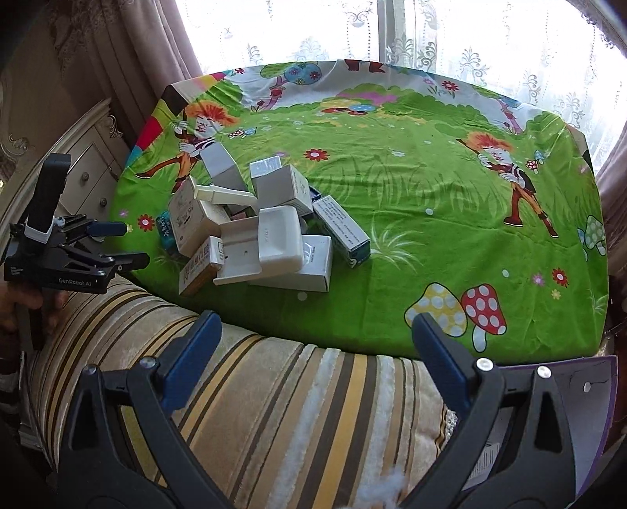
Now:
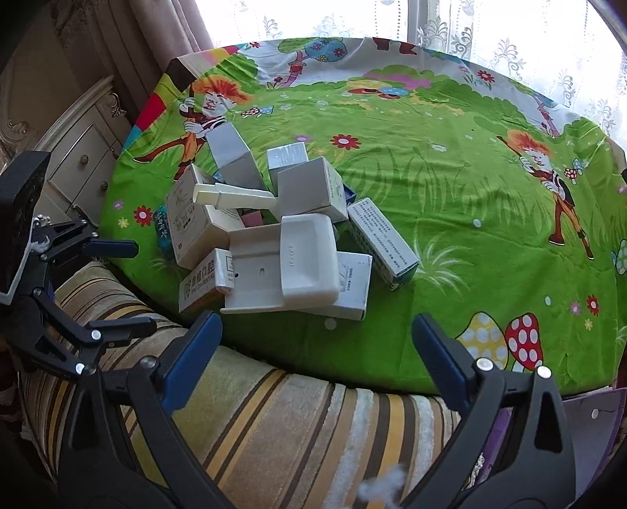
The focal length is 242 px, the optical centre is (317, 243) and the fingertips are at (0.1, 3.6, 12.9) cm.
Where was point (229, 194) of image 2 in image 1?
[220, 192]
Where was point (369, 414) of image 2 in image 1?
[334, 361]
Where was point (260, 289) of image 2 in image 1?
[244, 264]
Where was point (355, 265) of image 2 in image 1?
[317, 244]
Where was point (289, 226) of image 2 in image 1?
[265, 215]
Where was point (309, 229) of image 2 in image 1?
[279, 216]
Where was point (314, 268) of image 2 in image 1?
[283, 243]
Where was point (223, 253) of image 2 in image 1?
[216, 239]
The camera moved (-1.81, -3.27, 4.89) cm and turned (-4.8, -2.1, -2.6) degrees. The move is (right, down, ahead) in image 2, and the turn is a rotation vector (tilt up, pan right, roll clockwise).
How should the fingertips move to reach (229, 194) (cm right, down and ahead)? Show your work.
In image 1: (220, 192)
Lens distortion: small
Corrected for the turn = (220, 192) rotated by (4.8, 2.1, 2.6) degrees = (231, 167)
Parallax in y = 167 - 194 = -27 px
Pixels from centre = 167 - 243 = -76 px
Depth = (focal length × move down - pixels from centre × move ahead) / parallax = (242 × (-3.27) - (-76) × 4.89) / (-27) = (-791.34 - (-371.64)) / (-27) = -419.7 / (-27) = 15.5 cm
Right of the camera ≈ -6.0 cm
Down from the camera ≈ -3.4 cm
Offset = (right, down, depth) - fingertips = (-6.0, -3.4, 15.5) - (0.1, 3.6, 12.9) = (-6.1, -7.0, 2.6) cm
Between the fingers? no
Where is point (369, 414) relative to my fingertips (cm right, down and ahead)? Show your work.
In image 1: (334, 361)
Lens distortion: too large to triangulate
Depth by eye ≈ 11.9 cm
Right of the camera ≈ 3.2 cm
Down from the camera ≈ 10.6 cm
Offset = (right, down, depth) - fingertips = (3.2, 10.6, 11.9) - (0.1, 3.6, 12.9) = (3.1, 7.0, -1.0) cm
Between the fingers? no
